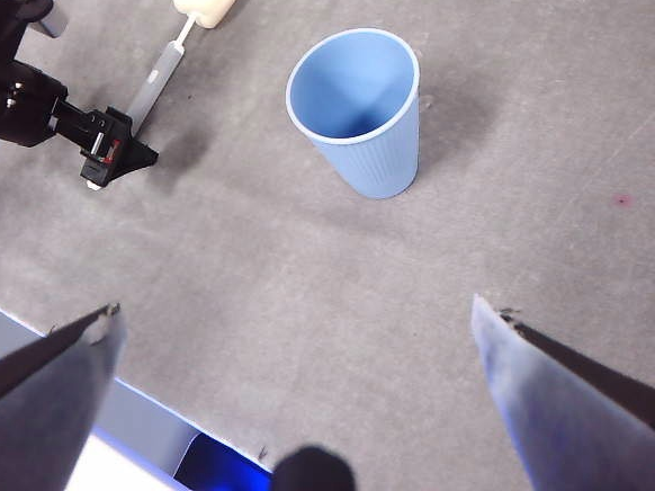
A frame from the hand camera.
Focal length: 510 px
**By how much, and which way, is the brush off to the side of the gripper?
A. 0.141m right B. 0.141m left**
B. 0.141m left

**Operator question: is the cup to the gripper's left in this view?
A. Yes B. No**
B. No

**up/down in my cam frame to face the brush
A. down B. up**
B. up

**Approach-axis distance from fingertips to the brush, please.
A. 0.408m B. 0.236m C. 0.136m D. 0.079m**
A. 0.408m

